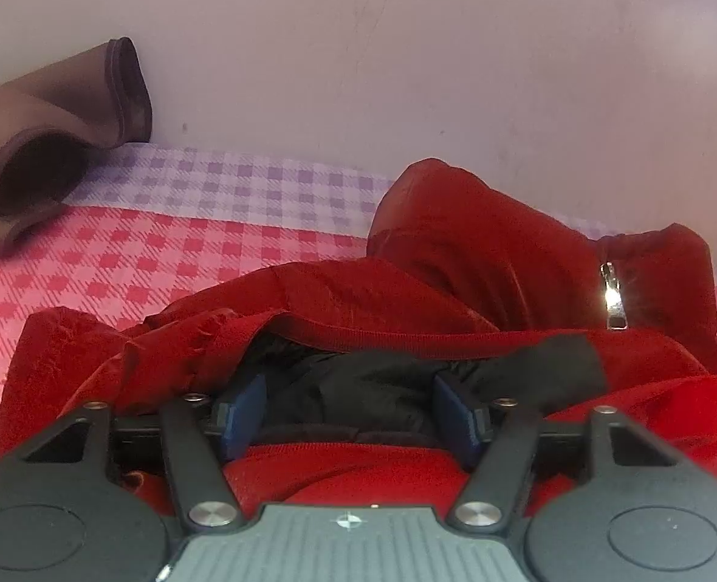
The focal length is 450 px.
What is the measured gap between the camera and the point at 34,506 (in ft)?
0.171

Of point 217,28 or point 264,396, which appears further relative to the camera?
point 217,28

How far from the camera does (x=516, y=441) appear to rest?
0.276 ft

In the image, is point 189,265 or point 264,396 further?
point 189,265

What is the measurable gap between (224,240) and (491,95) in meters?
0.264

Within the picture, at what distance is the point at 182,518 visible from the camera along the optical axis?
0.060 m

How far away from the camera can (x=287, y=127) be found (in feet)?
1.251

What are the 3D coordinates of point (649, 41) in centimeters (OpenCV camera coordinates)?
(28.4, -23.7, 32.3)

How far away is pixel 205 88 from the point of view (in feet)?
1.158

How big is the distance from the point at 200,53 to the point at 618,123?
395mm

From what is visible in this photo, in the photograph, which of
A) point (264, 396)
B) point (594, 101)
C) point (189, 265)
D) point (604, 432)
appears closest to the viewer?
point (604, 432)

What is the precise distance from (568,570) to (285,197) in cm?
33.7

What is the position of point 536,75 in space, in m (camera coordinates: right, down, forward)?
(0.162, -0.194, 0.357)

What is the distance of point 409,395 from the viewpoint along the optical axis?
0.132 m

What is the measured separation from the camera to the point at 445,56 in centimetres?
35.3

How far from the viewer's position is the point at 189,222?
0.299 metres

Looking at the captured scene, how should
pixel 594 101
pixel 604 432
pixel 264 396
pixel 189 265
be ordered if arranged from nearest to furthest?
pixel 604 432 → pixel 264 396 → pixel 189 265 → pixel 594 101

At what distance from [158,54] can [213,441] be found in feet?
1.192

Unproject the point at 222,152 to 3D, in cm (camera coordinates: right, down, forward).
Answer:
(-12.3, -12.5, 38.6)

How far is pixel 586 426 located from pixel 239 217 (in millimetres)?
281

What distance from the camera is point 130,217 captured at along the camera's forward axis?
28.6 cm

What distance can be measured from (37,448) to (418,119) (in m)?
0.385

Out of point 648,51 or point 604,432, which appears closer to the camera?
point 604,432
